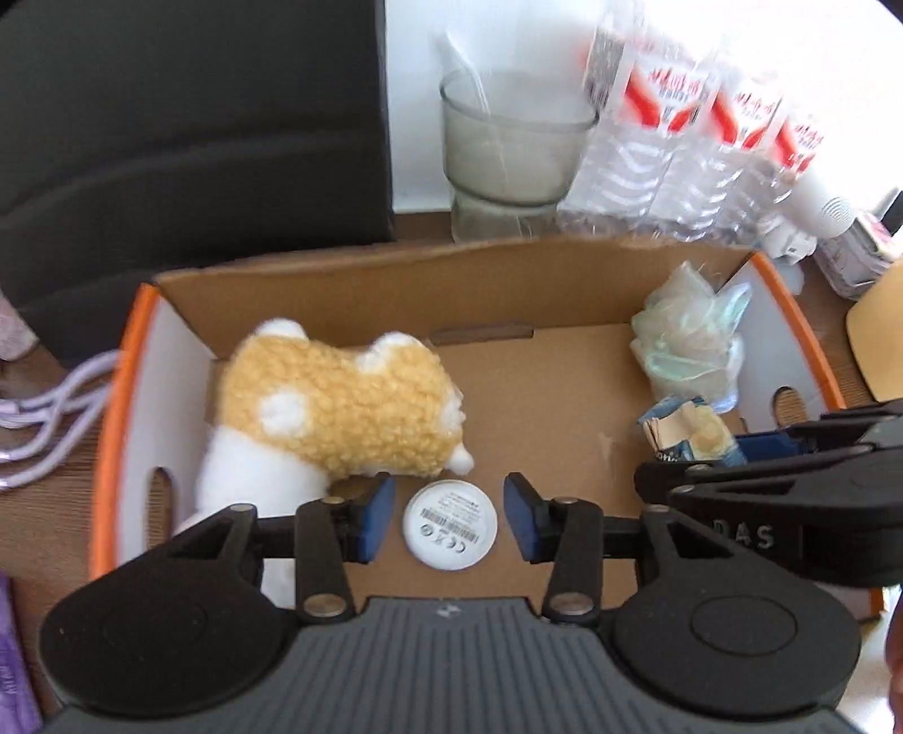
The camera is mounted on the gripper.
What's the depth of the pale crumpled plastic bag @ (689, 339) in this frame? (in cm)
That's 18.0 cm.
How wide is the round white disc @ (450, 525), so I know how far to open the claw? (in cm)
Maybe 4.1 cm.
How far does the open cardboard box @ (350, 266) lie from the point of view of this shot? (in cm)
Close to 17.0 cm.
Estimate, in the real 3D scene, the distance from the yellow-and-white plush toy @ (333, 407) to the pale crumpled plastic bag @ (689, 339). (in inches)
Roughly 6.4 in.
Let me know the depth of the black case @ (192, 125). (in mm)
111 mm or so.
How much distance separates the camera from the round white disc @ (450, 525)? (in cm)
17.2 cm from the camera.
